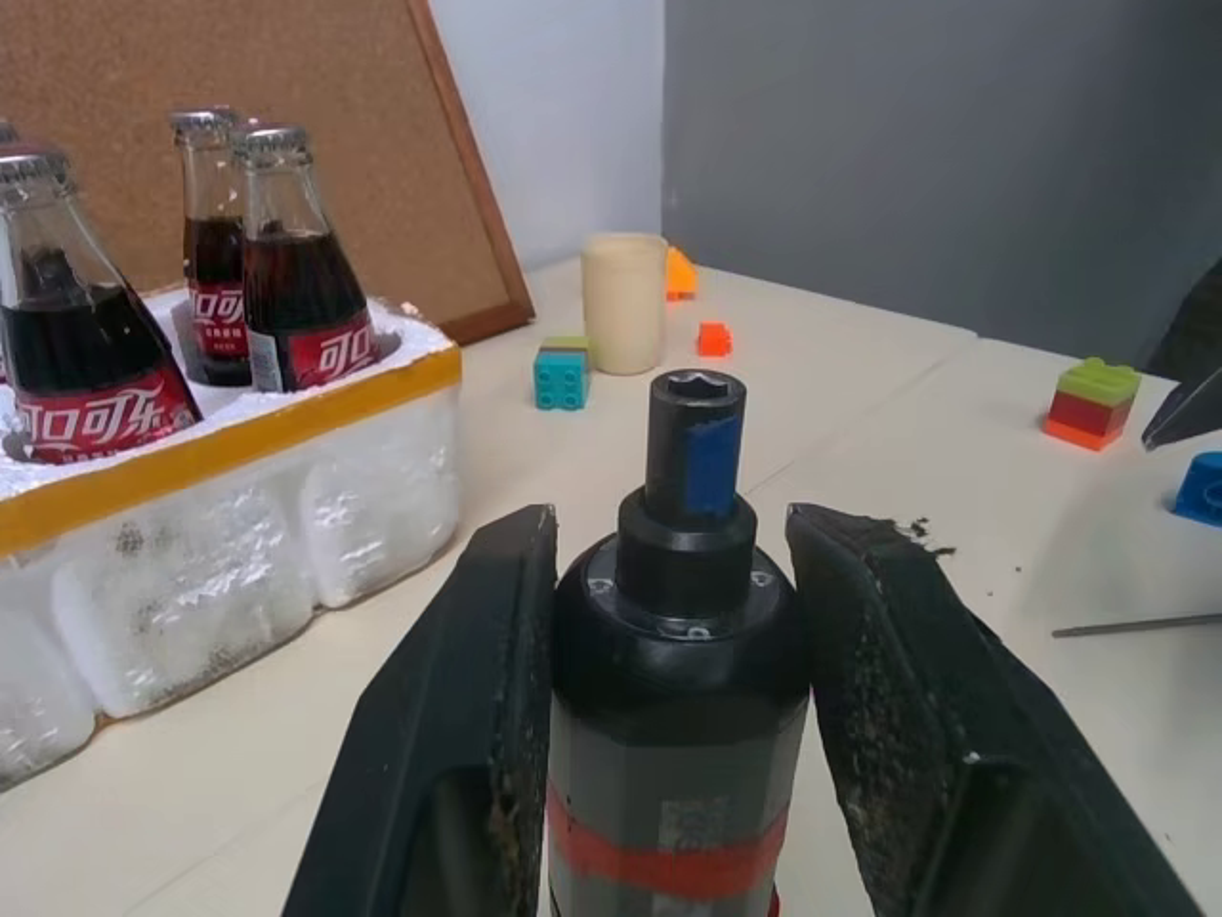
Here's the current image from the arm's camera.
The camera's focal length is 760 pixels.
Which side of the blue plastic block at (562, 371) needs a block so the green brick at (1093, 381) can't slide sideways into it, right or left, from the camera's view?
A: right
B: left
A
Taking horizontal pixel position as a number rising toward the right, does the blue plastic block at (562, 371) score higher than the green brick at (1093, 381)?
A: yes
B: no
B
